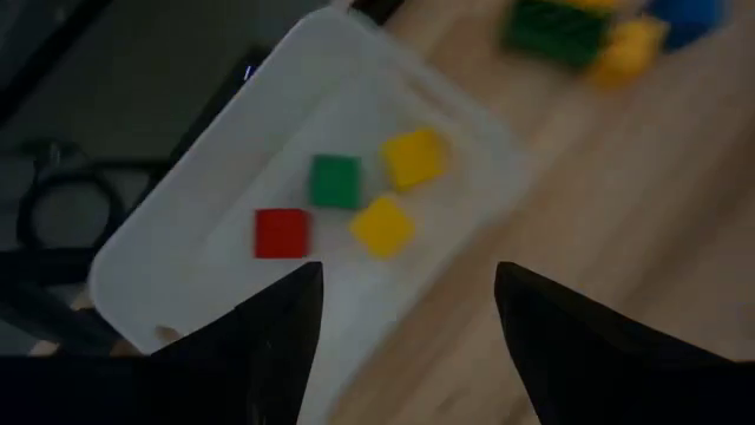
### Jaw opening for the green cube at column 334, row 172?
Approx. 0.030 meters

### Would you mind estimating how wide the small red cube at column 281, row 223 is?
Approx. 0.032 meters

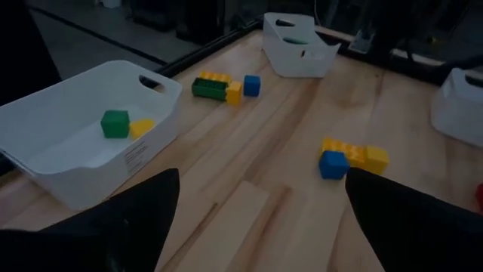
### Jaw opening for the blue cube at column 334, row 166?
Approx. 0.042 meters

